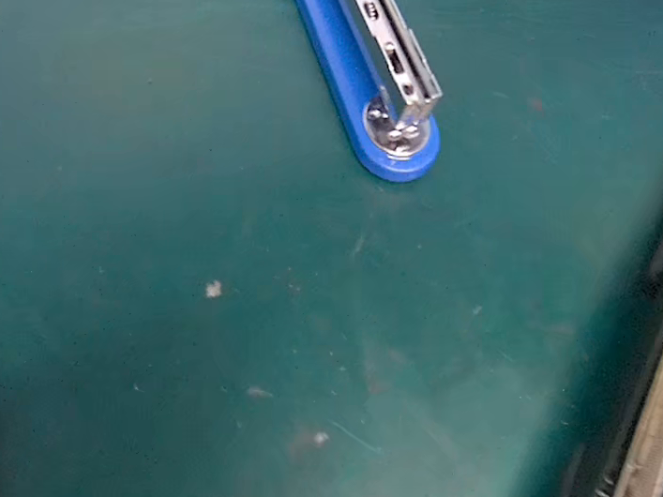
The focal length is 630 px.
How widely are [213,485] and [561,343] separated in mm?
139

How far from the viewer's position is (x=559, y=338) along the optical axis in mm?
250

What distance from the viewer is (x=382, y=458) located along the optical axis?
0.223 m

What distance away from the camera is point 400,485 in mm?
221

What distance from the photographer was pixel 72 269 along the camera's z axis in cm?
21.9

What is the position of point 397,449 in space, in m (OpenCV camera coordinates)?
(0.023, 0.065, 0.225)

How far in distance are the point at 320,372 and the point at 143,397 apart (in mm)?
60

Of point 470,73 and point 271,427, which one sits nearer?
point 271,427

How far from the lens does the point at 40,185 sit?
22.5 centimetres

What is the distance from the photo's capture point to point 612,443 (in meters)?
0.219

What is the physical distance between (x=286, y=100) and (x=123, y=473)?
142 millimetres

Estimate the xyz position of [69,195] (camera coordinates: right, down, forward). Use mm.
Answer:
(-95, -18, 227)

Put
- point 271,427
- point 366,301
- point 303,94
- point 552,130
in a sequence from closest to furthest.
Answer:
point 271,427 < point 366,301 < point 303,94 < point 552,130

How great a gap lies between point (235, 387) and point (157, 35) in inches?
5.36

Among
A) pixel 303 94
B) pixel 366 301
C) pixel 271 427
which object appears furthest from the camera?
pixel 303 94

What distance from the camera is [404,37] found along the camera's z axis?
239 millimetres

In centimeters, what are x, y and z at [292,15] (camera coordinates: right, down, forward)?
(-1.7, -9.5, 27.0)

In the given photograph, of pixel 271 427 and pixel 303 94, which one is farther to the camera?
pixel 303 94

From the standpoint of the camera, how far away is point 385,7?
241 mm

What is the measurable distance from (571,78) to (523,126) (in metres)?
0.038

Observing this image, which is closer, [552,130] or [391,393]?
[391,393]

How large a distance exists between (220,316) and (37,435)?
0.067m

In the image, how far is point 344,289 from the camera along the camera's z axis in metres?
0.238
